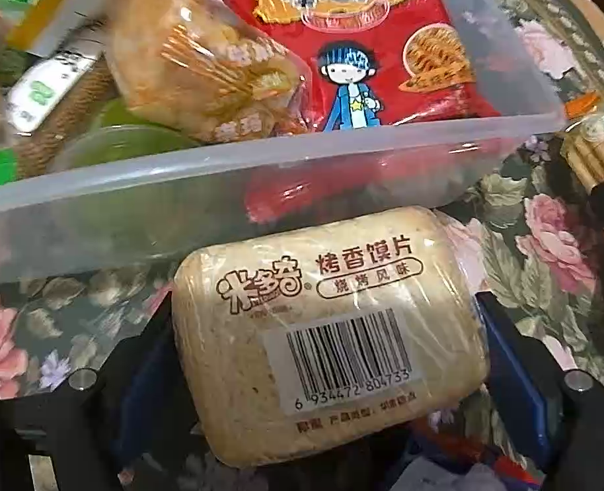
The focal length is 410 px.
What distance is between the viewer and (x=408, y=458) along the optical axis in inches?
4.97

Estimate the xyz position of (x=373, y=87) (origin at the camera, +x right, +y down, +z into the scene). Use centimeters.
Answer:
(2.2, -4.9, 12.0)

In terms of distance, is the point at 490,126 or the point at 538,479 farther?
the point at 538,479

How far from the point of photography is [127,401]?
74 millimetres

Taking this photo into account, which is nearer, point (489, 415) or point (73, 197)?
point (73, 197)

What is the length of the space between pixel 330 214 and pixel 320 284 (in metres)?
0.04

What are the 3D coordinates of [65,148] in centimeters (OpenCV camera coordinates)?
(-8.7, -3.2, 12.6)

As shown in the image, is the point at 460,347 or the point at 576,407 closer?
the point at 576,407

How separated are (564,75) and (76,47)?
275 mm

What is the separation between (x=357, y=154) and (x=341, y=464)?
3.98 inches

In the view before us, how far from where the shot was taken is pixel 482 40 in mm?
120

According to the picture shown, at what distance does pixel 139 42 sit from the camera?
9.0 centimetres

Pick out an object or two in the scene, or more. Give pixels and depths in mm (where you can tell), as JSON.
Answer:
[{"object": "beige toasted-bun packet", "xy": [328, 334], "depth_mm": 93}, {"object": "clear plastic bin", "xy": [199, 165]}, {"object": "red noodle-snack bag", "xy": [351, 26], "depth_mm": 127}, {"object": "orange-printed pastry packet", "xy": [193, 67], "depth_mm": 92}]

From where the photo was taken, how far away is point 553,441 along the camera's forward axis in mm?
61

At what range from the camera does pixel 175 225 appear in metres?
0.11

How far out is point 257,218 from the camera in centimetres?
12.0

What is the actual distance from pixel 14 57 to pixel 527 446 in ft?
0.64

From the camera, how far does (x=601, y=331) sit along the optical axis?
154mm
